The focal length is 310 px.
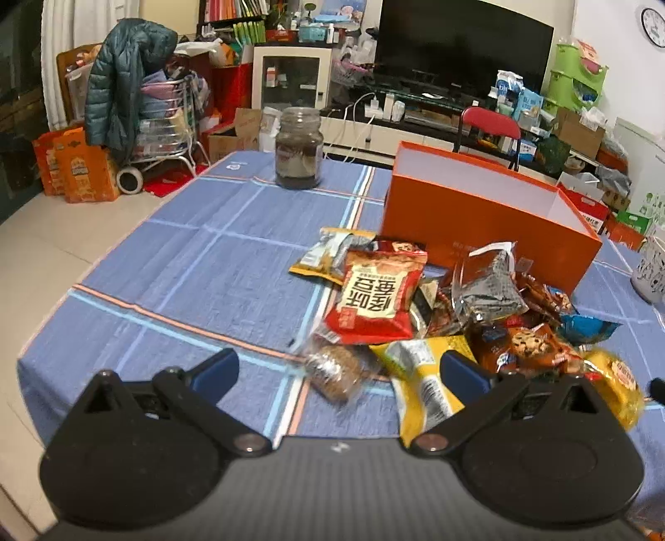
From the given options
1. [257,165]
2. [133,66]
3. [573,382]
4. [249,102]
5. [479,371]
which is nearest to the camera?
[573,382]

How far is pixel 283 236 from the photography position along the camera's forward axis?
1.274 feet

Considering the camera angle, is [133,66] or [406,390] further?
[133,66]

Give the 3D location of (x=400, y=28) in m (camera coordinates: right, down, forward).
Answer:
(0.329, -1.442, 1.354)

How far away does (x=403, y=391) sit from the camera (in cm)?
23.0

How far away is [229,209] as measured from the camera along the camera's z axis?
1.389ft

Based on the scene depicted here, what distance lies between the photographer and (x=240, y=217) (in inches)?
16.36

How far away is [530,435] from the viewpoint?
55 millimetres

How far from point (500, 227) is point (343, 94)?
159.5cm

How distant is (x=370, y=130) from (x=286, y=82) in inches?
24.84

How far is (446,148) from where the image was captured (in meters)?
1.46

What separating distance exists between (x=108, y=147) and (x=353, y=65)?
1315mm

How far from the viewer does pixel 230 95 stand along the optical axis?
59.52 inches

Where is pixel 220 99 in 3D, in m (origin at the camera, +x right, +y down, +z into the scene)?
(-0.734, -1.053, 1.519)

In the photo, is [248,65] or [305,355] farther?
[248,65]

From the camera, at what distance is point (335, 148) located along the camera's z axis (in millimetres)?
1602

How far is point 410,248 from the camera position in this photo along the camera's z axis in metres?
0.34

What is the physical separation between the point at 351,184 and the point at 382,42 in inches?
60.56

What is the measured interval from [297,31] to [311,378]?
6.156ft

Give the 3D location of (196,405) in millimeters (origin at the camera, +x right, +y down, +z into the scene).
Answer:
(-40, 35, 72)

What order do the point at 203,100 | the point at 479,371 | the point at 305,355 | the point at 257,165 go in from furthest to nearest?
the point at 203,100, the point at 257,165, the point at 305,355, the point at 479,371

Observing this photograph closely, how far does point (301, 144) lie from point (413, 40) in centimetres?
156.8

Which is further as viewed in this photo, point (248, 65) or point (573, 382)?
point (248, 65)
